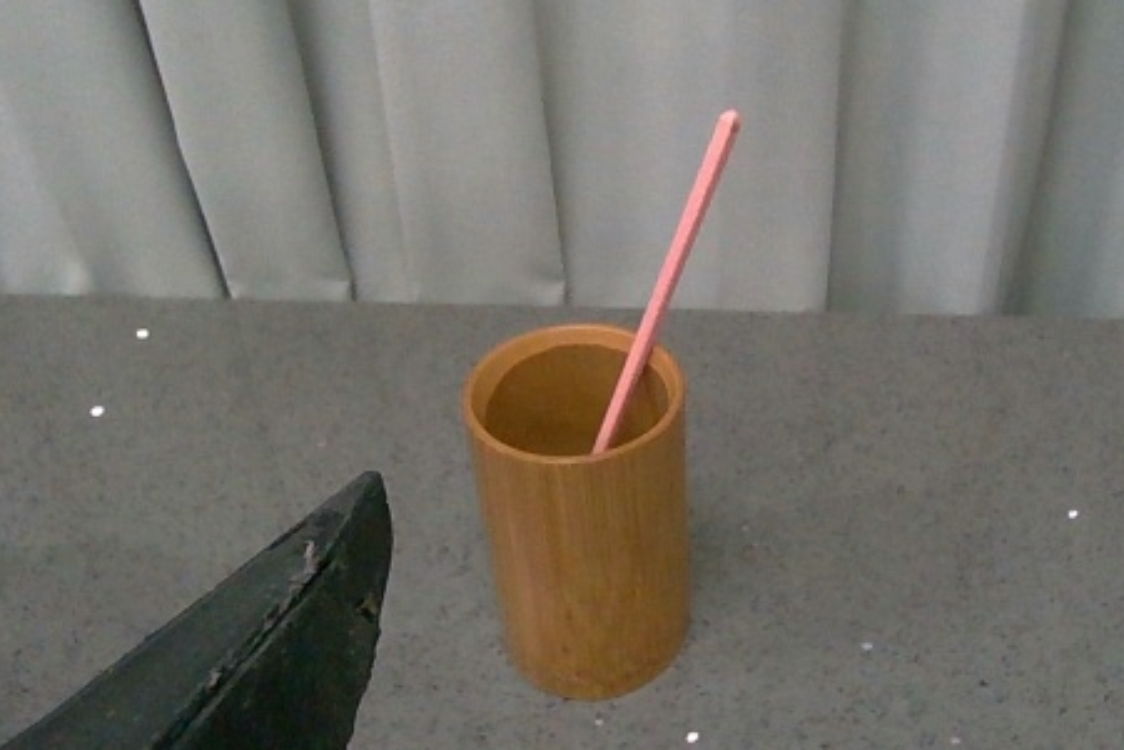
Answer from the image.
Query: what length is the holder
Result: 0.148m
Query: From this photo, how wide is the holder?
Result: 0.077m
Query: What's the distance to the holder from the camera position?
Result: 0.345m
